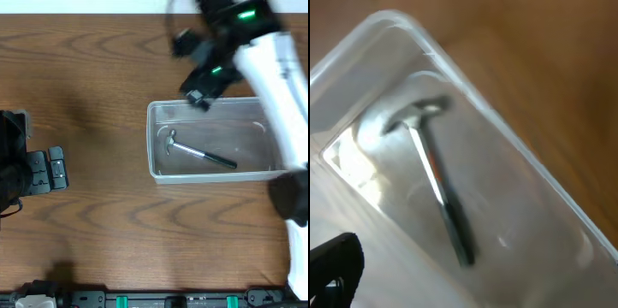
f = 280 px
- the hammer near x=433, y=185 approach-axis distance ahead of gripper: 19.0 centimeters
- side offset from the fingertips to the hammer near x=433, y=185: left 6.0 centimeters
